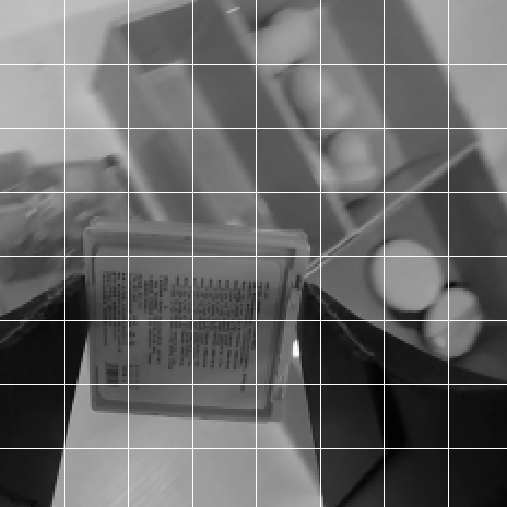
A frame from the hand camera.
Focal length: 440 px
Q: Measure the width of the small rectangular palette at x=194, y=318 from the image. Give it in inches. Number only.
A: 3
